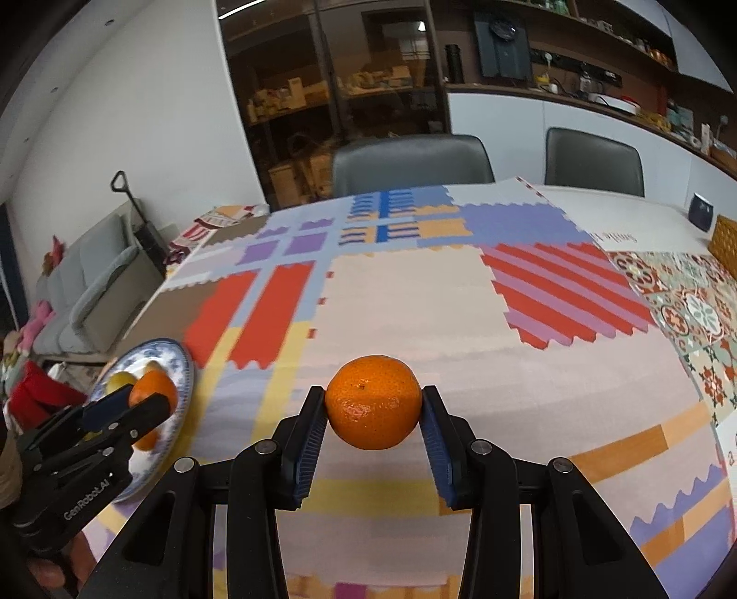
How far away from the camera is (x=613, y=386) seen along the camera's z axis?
165 millimetres

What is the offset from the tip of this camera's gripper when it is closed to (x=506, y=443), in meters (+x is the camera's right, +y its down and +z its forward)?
(0.087, 0.046, 0.031)

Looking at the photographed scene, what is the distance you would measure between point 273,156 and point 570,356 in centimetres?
135.3

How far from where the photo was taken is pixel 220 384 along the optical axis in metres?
0.237

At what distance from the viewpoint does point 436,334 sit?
0.242 m

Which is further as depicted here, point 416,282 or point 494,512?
point 416,282

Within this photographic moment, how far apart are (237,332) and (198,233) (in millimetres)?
1293

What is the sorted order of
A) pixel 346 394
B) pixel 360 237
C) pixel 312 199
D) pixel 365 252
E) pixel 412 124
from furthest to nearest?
pixel 312 199 > pixel 412 124 > pixel 360 237 > pixel 365 252 > pixel 346 394

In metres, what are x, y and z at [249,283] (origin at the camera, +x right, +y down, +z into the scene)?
(-0.169, -0.047, 0.362)

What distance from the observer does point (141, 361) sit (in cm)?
26.9

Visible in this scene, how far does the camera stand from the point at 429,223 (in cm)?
40.4

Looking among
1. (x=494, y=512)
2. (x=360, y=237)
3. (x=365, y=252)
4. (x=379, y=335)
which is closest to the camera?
(x=494, y=512)

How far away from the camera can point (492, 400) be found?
0.187 metres

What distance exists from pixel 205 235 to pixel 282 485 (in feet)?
4.885

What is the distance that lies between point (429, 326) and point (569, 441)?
154 mm

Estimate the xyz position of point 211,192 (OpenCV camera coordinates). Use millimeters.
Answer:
(-977, -756, 1400)

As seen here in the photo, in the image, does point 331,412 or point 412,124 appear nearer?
point 331,412

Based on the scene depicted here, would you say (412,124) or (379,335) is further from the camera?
(412,124)

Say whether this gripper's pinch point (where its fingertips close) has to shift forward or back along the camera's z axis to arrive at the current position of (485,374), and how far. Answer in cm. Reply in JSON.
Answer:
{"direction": "forward", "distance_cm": 7.4}

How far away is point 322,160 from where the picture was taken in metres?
1.121

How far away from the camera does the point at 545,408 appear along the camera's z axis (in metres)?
0.171

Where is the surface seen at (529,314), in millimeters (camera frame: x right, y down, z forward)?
(148, -3, 240)

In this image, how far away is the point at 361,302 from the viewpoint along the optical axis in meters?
0.291

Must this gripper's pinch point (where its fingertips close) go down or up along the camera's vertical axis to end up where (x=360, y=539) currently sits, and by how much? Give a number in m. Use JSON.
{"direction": "down", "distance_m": 0.095}

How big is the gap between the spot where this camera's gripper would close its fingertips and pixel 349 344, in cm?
12.3

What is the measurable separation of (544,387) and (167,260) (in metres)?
1.549

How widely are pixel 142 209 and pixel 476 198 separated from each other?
2.125m
